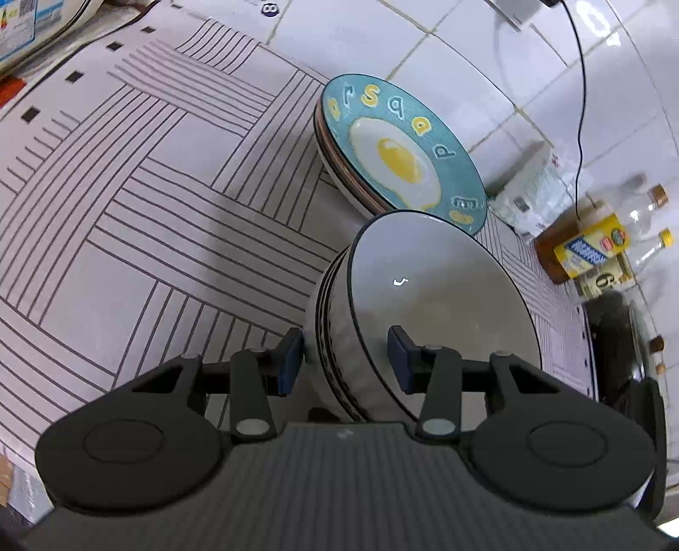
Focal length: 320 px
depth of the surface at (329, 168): 22.9 cm
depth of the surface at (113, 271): 14.0 cm
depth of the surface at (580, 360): 42.8 cm
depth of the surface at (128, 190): 16.1 cm
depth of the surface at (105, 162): 15.6 cm
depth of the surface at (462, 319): 18.0 cm
